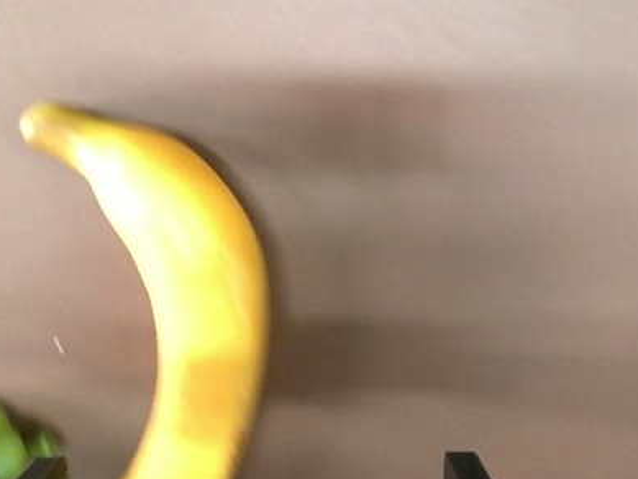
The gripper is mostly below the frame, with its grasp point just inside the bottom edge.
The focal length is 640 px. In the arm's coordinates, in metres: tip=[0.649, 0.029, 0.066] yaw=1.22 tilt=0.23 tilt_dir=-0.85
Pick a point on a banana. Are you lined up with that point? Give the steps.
Banana: pixel (187, 233)
Going straight down, the gripper lands at: (294, 337)
Gap right in the picture ≈ -0.029 m
Gap up in the picture ≈ 0.049 m
Picture right, in the arm's axes = (cos(yaw), sin(yaw)) = (cos(1.22), sin(1.22)) = (0.344, 0.939)
Picture up, in the arm's axes = (-sin(yaw), cos(yaw)) = (-0.939, 0.344)
Move = gap right × picture right + gap up × picture up = -0.029 × (0.344, 0.939) + 0.049 × (-0.939, 0.344) = (-0.056, -0.010) m
Target = tip + move = (0.649, 0.029) + (-0.056, -0.010) = (0.593, 0.019) m
Length of the move = √((-0.056)² + (-0.010)²) = 0.057 m
Lined up (within 0.02 m)? 0.057 ≥ 0.02, so no
